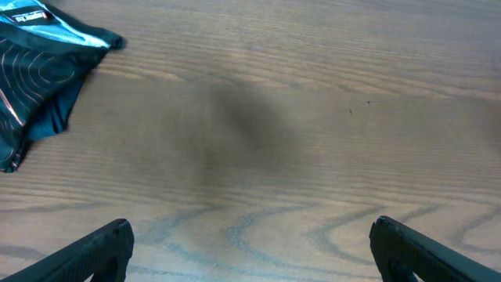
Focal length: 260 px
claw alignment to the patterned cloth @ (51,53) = 241 millimeters left / 34 millimeters up.
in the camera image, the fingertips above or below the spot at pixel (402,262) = Above.
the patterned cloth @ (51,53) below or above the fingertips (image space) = Above.
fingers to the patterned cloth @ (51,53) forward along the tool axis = 246 millimeters.
